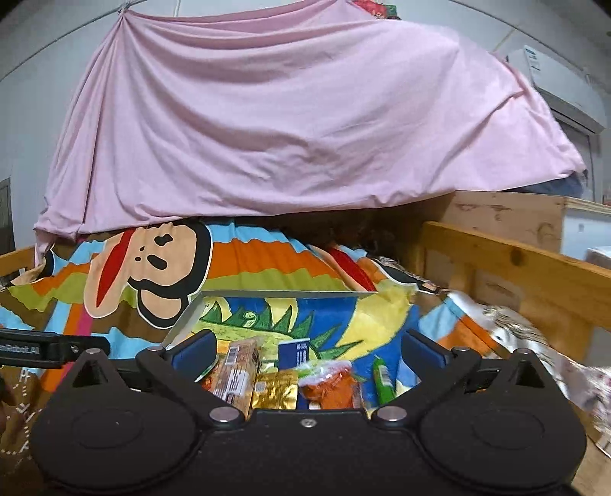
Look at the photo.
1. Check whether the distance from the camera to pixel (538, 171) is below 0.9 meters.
Yes
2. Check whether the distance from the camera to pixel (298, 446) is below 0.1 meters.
Yes
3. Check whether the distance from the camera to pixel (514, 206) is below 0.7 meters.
Yes
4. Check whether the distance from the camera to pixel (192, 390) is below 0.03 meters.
No
